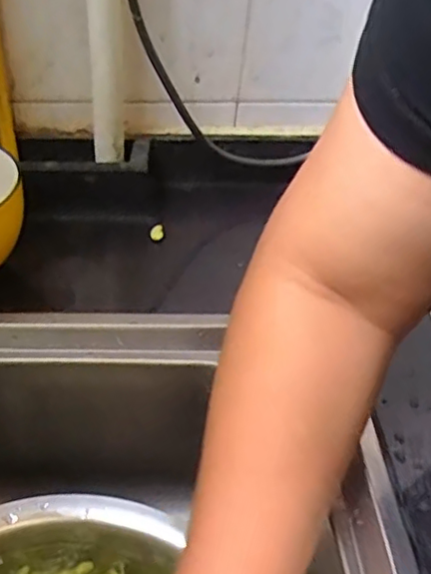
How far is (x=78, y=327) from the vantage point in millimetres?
433

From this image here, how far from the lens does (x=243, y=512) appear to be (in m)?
0.278

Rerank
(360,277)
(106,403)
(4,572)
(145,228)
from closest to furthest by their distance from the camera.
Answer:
(360,277) < (4,572) < (106,403) < (145,228)

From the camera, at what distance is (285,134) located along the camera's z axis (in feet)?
1.968

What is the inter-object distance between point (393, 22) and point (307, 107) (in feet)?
1.083

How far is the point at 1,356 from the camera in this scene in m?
0.423

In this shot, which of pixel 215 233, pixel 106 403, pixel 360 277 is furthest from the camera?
pixel 215 233

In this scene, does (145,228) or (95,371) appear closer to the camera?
(95,371)

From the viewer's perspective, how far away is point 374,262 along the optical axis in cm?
29.4

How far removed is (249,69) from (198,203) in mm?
115

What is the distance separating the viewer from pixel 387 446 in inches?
14.77

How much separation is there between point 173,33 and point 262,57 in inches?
3.06

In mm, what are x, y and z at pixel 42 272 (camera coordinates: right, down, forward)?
(-140, -11, 489)

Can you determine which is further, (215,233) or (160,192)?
(215,233)

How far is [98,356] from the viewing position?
43.0 cm

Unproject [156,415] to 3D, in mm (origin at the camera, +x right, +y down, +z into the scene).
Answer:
(-47, 102, 470)

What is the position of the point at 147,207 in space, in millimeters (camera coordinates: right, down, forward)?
(-62, -67, 554)

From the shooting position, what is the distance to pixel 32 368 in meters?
0.429

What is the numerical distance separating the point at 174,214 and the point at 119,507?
0.278 metres

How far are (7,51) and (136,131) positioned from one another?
125 mm

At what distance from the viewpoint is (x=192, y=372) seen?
43.9cm

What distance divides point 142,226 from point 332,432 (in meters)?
0.308

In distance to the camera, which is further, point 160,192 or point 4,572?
point 160,192
